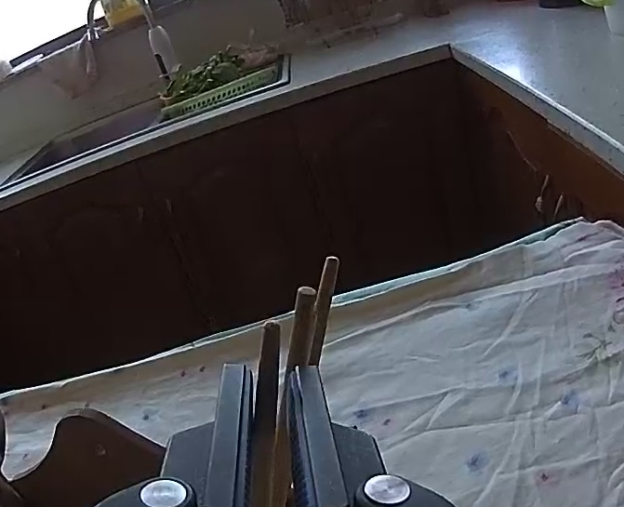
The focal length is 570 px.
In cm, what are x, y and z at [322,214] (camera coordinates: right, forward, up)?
(2.3, 127.3, 8.6)

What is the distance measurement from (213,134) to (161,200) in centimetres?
19.6

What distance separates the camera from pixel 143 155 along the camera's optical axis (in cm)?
119.3

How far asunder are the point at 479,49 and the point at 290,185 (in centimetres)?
49.6

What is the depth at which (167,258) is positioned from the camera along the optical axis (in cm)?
131.3

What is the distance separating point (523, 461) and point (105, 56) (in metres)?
1.644

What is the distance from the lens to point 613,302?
40.0 centimetres

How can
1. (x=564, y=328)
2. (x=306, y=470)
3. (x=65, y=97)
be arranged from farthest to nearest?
(x=65, y=97), (x=564, y=328), (x=306, y=470)

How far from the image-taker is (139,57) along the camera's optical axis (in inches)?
62.59

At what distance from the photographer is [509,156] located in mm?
951

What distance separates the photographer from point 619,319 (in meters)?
0.385

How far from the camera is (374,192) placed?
125.1cm

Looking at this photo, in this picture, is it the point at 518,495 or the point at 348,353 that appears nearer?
the point at 518,495

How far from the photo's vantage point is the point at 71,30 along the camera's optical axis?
5.667 ft

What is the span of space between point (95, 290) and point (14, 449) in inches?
36.47

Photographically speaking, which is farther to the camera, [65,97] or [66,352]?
[65,97]

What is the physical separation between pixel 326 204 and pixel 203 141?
302 mm

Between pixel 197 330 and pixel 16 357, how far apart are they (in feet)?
1.833

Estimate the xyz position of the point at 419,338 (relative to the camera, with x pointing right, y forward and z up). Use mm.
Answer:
(87, 454, -68)

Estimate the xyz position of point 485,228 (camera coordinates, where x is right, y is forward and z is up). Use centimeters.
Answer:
(39.9, 127.2, 5.5)

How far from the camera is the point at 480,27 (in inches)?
45.48

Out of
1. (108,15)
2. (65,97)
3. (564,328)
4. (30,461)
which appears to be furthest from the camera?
(65,97)

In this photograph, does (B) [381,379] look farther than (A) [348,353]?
No
